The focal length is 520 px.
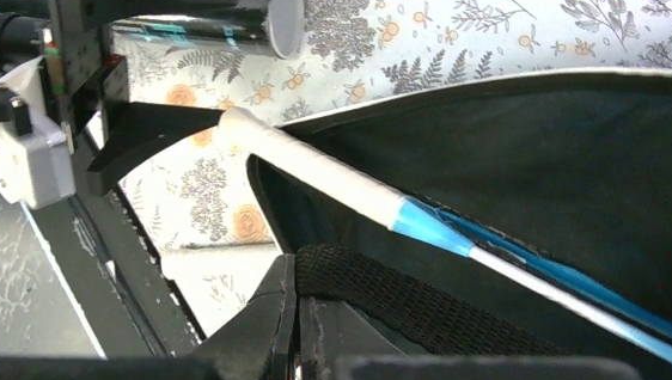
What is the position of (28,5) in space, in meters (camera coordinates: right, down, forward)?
(-0.319, -0.191, 0.515)

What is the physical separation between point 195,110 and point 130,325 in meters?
0.285

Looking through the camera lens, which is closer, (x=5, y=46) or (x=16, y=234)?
(x=5, y=46)

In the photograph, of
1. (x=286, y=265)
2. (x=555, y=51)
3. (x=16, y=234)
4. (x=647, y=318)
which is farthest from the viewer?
(x=16, y=234)

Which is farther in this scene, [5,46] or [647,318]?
[647,318]

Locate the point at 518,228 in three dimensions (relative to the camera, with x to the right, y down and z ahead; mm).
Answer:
(142, 31, 413)

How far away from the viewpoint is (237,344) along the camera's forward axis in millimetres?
81

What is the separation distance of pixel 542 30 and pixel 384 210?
209 mm

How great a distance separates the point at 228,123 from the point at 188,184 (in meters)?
0.169

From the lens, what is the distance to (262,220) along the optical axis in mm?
499

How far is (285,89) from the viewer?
48.9 cm

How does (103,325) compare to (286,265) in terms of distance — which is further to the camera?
(103,325)

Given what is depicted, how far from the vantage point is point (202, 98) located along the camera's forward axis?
0.520 meters

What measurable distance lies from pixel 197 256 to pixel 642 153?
15.67 inches

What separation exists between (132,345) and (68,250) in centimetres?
13.7

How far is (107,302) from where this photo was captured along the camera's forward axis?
55.9 cm

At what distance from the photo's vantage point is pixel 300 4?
1.532 ft

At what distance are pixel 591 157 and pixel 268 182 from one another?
24.5 cm

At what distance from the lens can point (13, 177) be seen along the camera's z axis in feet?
0.823

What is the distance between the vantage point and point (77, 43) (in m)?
0.282

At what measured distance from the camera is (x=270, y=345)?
8.1 cm

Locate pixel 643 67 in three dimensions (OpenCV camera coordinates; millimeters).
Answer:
(225, -90, 393)

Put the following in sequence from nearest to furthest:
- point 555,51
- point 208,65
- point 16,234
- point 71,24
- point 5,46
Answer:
point 71,24 < point 5,46 < point 555,51 < point 208,65 < point 16,234
